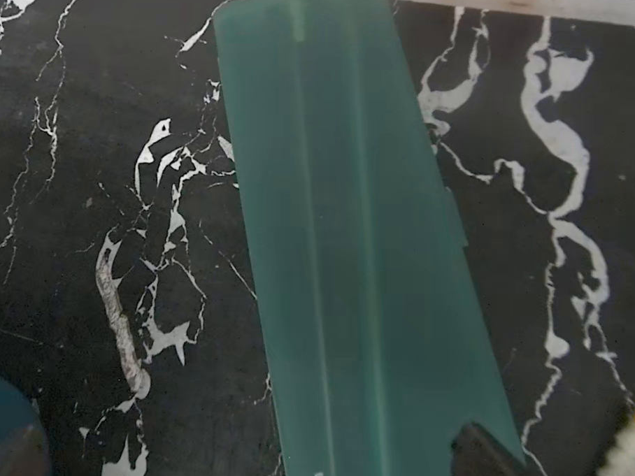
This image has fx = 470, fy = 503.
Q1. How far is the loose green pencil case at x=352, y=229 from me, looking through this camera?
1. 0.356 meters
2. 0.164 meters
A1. 2

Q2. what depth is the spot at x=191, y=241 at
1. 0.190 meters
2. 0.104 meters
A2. 1

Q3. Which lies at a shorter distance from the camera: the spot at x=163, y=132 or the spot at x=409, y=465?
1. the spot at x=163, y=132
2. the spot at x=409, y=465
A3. 2

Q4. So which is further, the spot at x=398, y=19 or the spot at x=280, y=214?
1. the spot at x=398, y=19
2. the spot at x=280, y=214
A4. 1

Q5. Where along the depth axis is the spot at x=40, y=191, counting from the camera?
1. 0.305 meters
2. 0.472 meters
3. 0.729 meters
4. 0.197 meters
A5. 4

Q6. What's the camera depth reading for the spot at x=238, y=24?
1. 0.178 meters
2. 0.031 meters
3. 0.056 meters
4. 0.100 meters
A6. 1

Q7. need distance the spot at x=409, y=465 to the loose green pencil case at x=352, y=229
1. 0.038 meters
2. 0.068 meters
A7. 2

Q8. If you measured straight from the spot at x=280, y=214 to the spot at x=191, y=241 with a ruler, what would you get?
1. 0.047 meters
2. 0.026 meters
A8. 1

